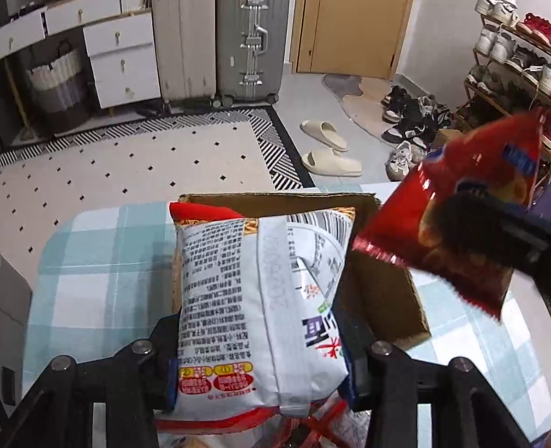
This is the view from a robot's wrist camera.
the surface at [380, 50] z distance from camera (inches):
89
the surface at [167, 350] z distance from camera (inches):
3
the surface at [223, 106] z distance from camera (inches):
70
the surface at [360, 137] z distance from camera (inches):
69
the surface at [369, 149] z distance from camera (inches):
66
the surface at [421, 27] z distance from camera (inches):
81
